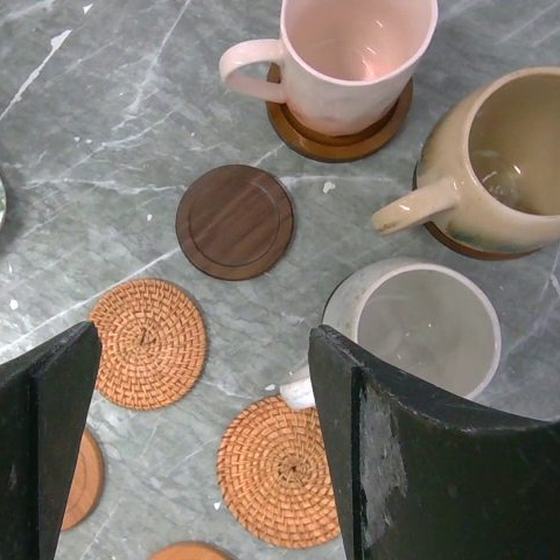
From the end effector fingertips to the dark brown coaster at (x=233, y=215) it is 211mm.
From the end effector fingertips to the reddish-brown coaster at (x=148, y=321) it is 208mm.
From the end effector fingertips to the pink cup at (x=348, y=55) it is 277mm.
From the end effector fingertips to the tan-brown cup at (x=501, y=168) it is 276mm.
